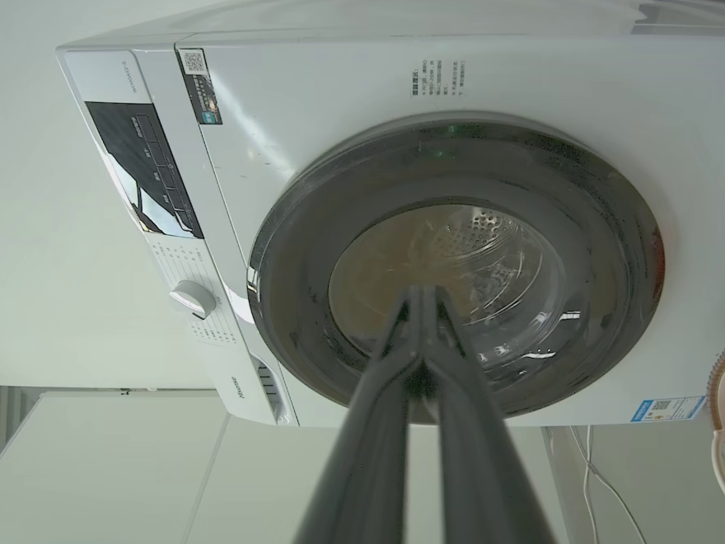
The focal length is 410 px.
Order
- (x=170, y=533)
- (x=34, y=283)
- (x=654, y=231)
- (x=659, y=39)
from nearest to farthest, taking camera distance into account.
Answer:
(x=659, y=39) → (x=654, y=231) → (x=170, y=533) → (x=34, y=283)

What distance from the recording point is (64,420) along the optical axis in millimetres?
1522

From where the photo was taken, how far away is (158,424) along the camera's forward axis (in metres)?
1.460

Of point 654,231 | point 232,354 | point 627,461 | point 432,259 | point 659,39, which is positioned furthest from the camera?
point 627,461

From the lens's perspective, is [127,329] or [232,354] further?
[127,329]

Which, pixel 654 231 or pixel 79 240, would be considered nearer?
pixel 654 231

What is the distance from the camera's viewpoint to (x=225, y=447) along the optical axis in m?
1.357

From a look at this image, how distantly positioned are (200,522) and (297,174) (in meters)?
1.168

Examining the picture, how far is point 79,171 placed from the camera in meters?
1.125

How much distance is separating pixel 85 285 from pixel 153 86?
3.858ft

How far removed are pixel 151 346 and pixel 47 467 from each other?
0.474 meters

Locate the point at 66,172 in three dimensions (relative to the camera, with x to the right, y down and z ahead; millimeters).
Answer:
(-758, -256, 1133)

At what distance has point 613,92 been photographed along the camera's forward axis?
342 millimetres

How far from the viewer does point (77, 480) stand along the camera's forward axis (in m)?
1.346

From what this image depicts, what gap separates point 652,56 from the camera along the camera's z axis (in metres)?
0.321

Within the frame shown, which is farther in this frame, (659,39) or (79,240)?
(79,240)

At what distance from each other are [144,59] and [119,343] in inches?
53.96

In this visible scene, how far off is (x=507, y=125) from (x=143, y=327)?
142.8 cm

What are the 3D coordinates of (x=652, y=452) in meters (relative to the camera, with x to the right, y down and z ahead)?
(0.657, 0.415, 0.837)

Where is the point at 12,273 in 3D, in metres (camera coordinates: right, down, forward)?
(-1.060, 0.004, 1.347)

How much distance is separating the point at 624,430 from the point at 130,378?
169.5 centimetres

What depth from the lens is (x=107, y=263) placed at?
4.242 ft

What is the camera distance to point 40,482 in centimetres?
135.4
